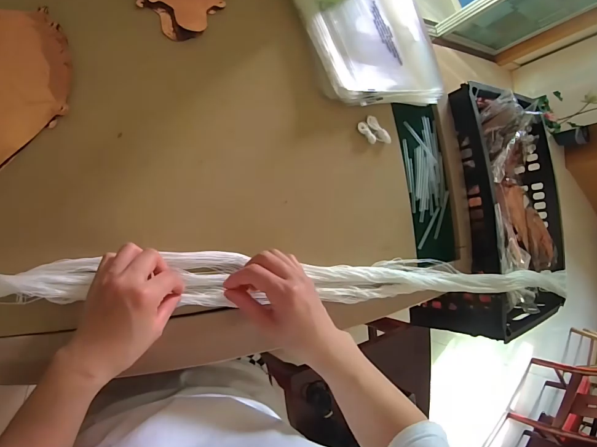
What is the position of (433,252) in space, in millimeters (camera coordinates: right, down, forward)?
(212, 42, 560)

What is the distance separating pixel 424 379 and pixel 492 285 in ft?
1.76

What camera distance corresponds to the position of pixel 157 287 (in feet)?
0.97

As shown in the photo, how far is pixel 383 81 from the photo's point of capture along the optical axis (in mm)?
501

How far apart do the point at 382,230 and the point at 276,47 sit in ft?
0.92

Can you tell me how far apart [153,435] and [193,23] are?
0.45m

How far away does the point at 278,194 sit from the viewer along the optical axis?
1.448ft

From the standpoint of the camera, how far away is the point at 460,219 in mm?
591

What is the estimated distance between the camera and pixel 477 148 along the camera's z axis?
1.957 ft

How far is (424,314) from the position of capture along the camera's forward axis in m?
0.77

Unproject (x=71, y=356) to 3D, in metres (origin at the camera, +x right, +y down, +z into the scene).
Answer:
(-0.177, 0.108, 0.249)

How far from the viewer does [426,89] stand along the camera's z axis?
54.0cm

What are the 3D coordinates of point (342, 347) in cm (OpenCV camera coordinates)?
(4.8, 12.1, 36.2)

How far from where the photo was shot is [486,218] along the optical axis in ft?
1.98

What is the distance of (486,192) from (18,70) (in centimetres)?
69.1

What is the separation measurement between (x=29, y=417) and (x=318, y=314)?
0.29m

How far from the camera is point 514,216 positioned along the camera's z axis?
2.497 feet
